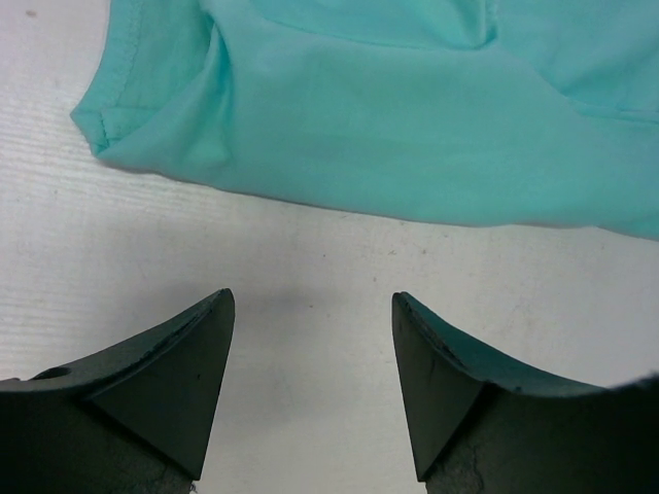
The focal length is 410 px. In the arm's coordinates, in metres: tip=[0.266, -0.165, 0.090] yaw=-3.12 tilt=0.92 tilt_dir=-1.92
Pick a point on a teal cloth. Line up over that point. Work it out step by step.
Teal cloth: pixel (456, 112)
Spot straight below the gripper: (259, 276)
Gap right in the image ≈ 0.116 m
Gap up in the image ≈ 0.097 m
Image right, in the arm's axes = (cos(yaw), sin(yaw)) = (cos(-3.12), sin(-3.12)) = (-1.000, -0.022)
Image up, in the arm's axes = (-sin(yaw), cos(yaw)) = (0.022, -1.000)
Move = gap right × image right + gap up × image up = 0.116 × (-1.000, -0.022) + 0.097 × (0.022, -1.000) = (-0.114, -0.100) m
New position = tip + move = (0.266, -0.165) + (-0.114, -0.100) = (0.152, -0.265) m
Length of the move = √((-0.114)² + (-0.100)²) = 0.152 m
Lined up before moving (within 0.02 m)? 0.152 ≥ 0.02, so no
